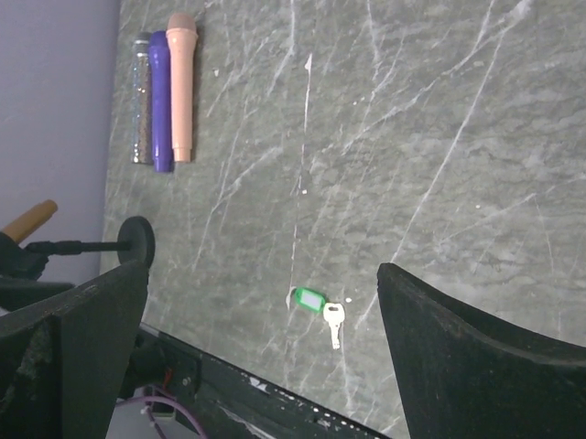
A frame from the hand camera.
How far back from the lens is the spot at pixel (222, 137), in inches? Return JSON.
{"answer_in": 23.6}
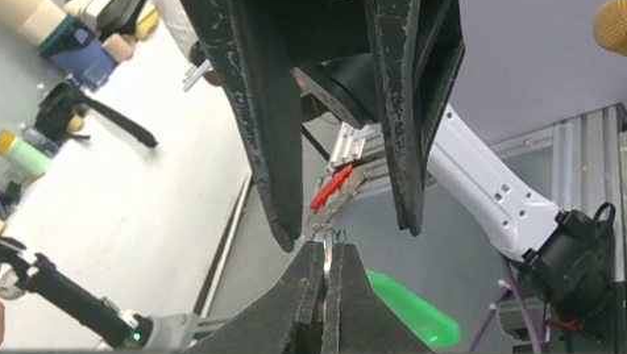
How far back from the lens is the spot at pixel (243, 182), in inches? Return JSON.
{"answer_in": 125.3}
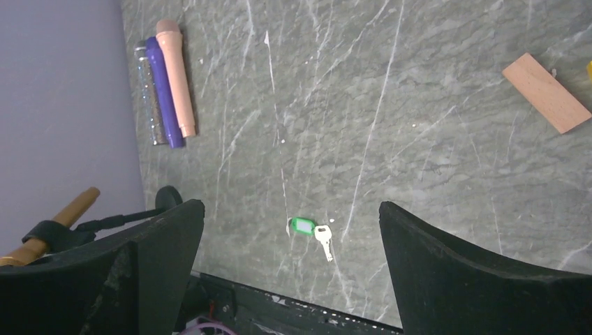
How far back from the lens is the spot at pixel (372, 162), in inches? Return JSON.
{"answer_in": 15.1}
